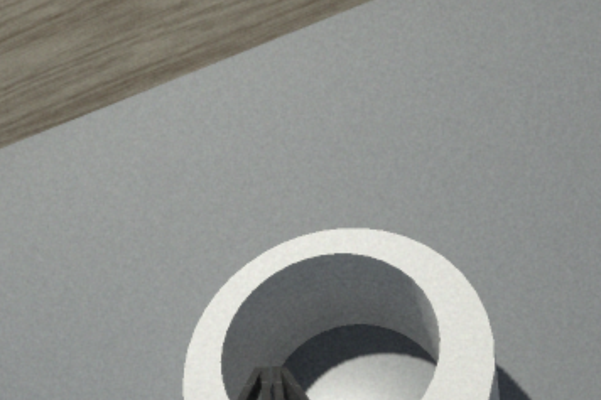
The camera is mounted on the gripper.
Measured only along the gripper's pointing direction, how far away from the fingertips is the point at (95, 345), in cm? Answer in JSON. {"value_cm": 12.8}
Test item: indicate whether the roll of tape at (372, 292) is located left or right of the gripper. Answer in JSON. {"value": "right"}
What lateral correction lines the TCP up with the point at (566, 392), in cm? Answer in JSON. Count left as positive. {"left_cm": -10.6}
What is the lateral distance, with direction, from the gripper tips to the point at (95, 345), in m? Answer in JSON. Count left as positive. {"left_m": 0.098}
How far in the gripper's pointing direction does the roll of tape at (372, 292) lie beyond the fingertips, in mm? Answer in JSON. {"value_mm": 64}
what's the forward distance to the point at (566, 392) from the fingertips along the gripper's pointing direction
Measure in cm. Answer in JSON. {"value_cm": 2.8}
